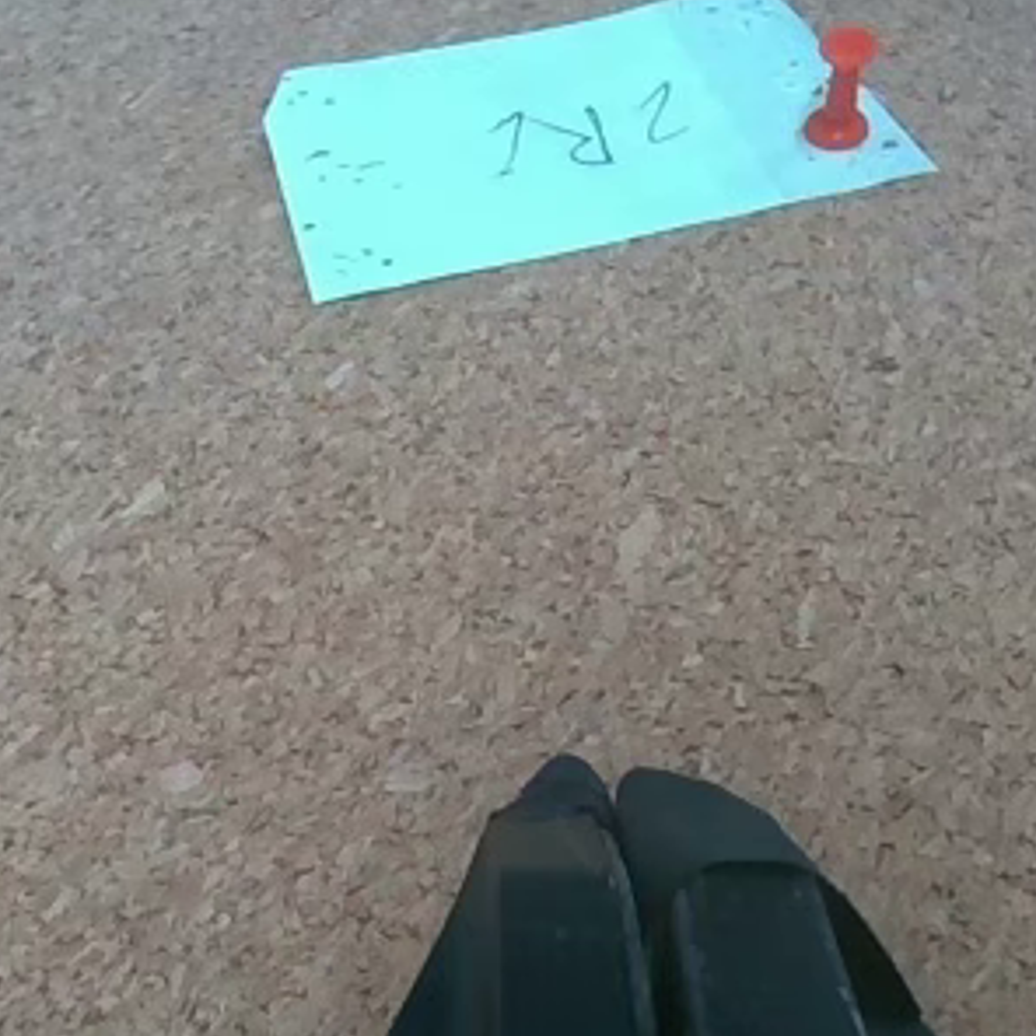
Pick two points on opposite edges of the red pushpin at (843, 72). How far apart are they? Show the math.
True size ≈ 1.5 cm
Edge pixels: (833, 153), (850, 24)
Size in pixels = √((850 − 833)² + (153 − 24)²) = 130 px
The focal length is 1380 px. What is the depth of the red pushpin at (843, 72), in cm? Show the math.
Depth = focal length × true size ÷ size in pixels = 1380 × 1.5 ÷ 130 = 15.9 cm
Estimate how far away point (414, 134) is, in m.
0.178
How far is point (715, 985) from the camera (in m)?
0.070
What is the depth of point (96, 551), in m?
0.133
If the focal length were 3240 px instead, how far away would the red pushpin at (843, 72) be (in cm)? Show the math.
Depth = focal length × true size ÷ size in pixels = 3240 × 1.5 ÷ 130 = 37.4 cm
